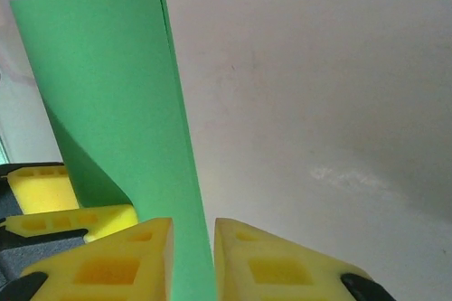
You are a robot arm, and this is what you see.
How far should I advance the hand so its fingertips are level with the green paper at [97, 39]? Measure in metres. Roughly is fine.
Approximately 0.08 metres.
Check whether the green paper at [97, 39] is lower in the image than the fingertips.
No.
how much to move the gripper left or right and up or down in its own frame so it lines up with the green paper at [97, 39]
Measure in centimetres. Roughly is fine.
Move 4 centimetres left and 3 centimetres up.
